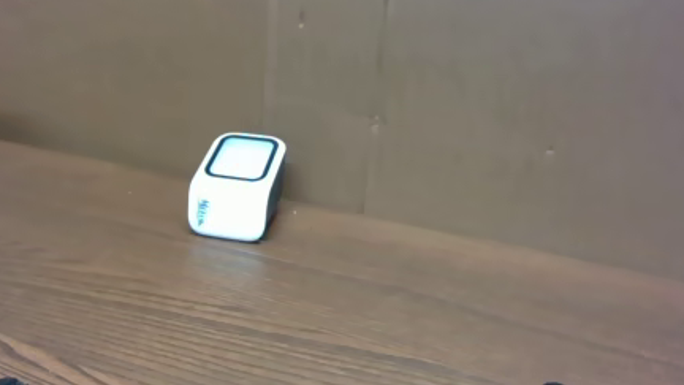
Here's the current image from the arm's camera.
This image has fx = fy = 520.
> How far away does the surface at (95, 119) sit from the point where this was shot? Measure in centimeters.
Approximately 76.7 cm.
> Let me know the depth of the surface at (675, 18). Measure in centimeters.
Approximately 50.5 cm.
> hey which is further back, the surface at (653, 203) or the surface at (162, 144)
The surface at (162, 144).
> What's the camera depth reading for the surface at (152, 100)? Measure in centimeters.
Approximately 71.9 cm.
